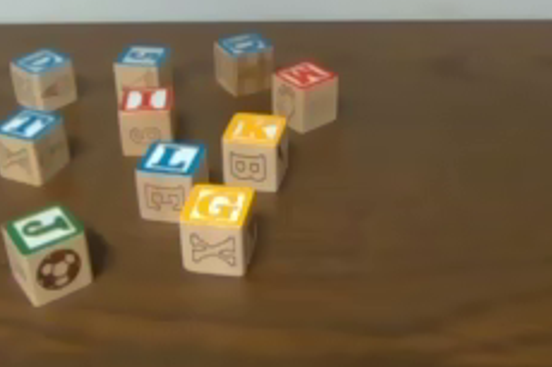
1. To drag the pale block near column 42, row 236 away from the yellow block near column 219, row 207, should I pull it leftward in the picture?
yes
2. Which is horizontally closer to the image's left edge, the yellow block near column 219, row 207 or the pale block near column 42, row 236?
the pale block
